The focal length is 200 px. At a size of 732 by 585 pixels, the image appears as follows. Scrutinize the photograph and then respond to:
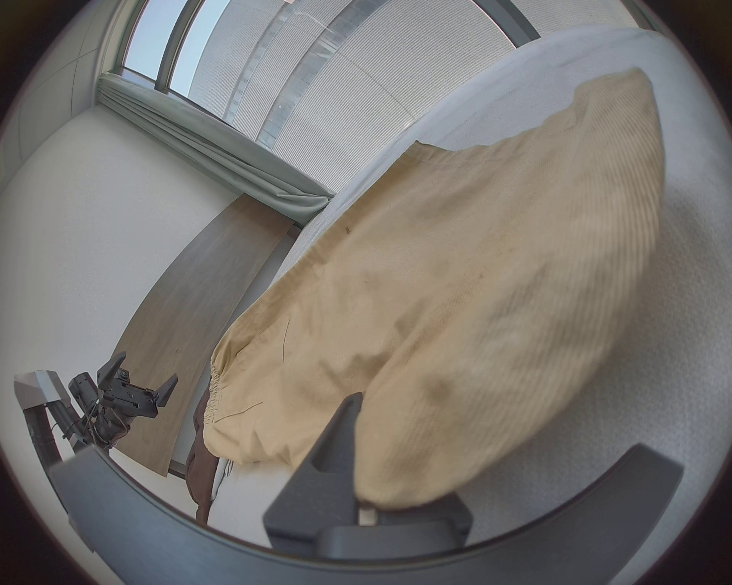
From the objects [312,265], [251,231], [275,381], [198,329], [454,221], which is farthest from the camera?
[251,231]

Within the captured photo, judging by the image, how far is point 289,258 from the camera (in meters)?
0.821

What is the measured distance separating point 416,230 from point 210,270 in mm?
1039

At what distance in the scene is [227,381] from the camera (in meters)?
0.253

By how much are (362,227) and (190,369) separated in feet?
2.939

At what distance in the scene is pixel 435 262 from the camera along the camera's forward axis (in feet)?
0.315

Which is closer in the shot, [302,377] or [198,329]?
[302,377]

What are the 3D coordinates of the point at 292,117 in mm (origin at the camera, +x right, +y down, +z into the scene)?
(-382, -941, 807)

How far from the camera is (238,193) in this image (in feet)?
3.418

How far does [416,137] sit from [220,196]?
1200mm

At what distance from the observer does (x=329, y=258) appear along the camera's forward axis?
0.237 meters

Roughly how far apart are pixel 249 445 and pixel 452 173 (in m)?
0.250

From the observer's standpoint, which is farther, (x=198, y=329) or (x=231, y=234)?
(x=231, y=234)

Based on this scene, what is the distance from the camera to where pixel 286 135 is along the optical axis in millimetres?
881

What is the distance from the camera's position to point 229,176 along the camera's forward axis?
0.900m

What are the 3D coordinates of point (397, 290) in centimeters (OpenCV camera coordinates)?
(1.8, -0.1, 10.7)

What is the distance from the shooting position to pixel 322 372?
109 millimetres

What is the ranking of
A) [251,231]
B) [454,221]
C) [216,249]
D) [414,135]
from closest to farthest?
1. [454,221]
2. [414,135]
3. [216,249]
4. [251,231]

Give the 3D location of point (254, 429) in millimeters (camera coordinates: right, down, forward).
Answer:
(-82, 103, 119)

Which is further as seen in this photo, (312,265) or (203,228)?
(203,228)

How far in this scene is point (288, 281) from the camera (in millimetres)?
264

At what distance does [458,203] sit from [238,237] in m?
1.164

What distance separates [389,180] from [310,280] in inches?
6.03
